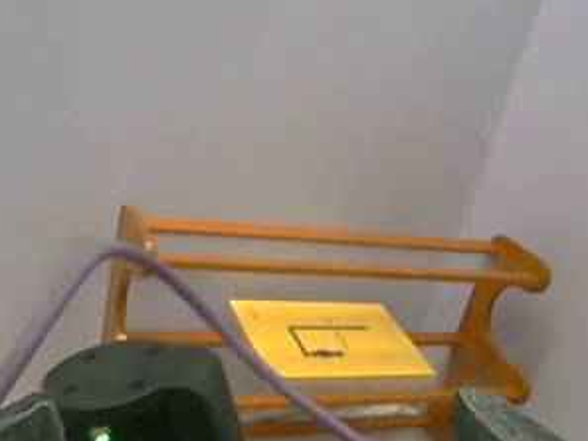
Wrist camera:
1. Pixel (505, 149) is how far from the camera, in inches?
41.7 inches.
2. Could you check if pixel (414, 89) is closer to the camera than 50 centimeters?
No.
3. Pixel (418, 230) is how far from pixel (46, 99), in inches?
I get 21.2 inches.
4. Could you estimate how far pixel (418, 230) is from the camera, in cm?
106.6 centimeters, roughly.
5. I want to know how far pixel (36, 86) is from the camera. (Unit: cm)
Around 70.9 centimeters.
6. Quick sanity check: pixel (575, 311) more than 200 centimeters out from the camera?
No.
